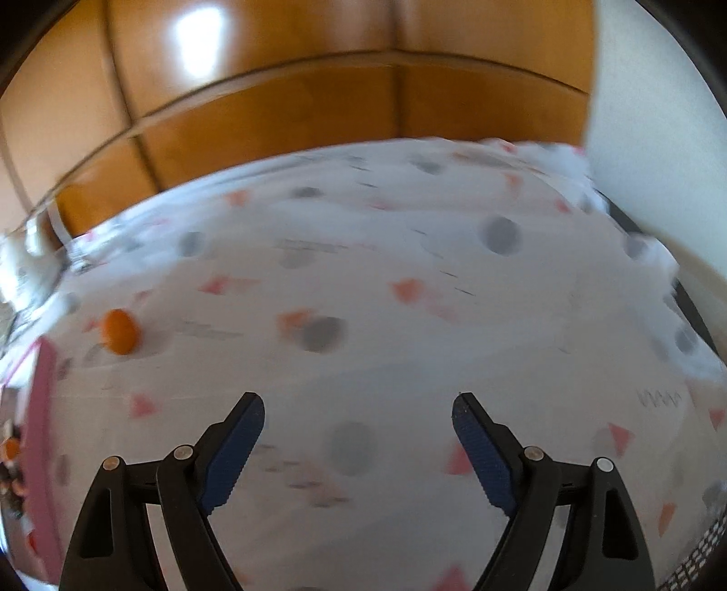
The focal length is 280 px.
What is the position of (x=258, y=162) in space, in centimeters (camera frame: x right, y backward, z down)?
(-13.8, -33.1, -21.5)

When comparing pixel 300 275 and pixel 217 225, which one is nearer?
pixel 300 275

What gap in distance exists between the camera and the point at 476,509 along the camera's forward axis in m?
0.109

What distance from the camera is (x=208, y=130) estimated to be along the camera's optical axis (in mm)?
287

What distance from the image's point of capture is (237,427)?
84 mm

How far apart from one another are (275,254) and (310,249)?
3.3 centimetres

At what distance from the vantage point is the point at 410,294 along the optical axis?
0.201 metres

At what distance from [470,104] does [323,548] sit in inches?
19.70

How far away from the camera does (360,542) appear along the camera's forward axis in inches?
4.16

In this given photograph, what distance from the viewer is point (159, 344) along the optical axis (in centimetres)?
19.2

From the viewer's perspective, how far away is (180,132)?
276mm

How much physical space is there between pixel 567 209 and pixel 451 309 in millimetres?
231

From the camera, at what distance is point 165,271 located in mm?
250

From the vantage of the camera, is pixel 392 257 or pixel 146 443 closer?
pixel 146 443

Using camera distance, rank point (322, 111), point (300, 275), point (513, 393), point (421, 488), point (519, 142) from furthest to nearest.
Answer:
1. point (519, 142)
2. point (322, 111)
3. point (300, 275)
4. point (513, 393)
5. point (421, 488)

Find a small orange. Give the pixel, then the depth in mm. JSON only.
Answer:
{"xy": [118, 331], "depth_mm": 169}

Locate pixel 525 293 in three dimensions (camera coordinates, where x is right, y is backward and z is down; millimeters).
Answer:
(131, -189, -18)

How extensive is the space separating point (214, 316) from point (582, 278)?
30.6cm
